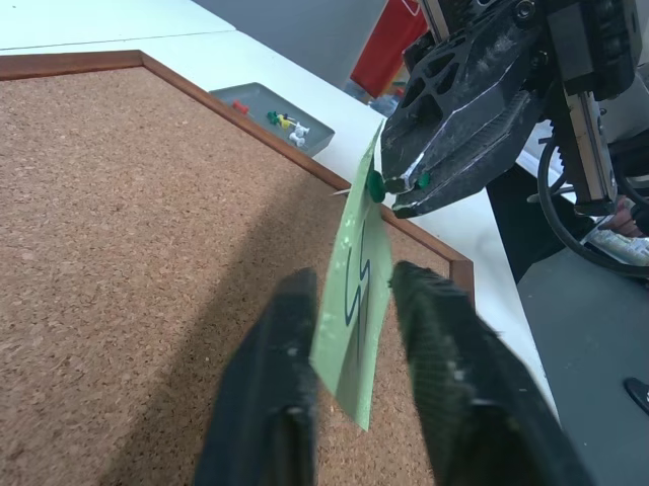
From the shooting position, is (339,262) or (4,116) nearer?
(339,262)

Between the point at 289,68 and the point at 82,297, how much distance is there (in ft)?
1.415

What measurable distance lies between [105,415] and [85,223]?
7.8 centimetres

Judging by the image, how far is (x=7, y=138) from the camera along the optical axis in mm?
166

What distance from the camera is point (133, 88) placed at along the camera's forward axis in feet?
0.818

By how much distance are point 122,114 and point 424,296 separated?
21.0cm

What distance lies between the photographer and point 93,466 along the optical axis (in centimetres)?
9.8

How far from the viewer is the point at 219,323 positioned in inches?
5.83

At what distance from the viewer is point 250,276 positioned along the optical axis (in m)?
0.174

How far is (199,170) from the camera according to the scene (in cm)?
21.6

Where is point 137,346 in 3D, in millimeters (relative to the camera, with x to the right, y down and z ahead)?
(-59, 32, 126)

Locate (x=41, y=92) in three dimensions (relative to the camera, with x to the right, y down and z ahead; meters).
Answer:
(-0.144, -0.078, 0.200)

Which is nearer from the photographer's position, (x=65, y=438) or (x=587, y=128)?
(x=65, y=438)

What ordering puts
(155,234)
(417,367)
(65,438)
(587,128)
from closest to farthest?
1. (417,367)
2. (65,438)
3. (587,128)
4. (155,234)

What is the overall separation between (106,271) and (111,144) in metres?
0.086

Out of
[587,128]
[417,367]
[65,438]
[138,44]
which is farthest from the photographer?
[138,44]

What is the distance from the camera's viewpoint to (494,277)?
0.999ft

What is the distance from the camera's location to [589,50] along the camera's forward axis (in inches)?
4.19

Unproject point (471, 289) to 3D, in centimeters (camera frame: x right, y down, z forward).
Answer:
(9.5, 2.8, 25.8)

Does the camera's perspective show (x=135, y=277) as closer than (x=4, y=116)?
Yes

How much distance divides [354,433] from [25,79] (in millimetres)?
233

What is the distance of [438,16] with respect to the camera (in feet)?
0.455

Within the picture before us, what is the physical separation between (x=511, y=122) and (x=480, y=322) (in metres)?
0.061
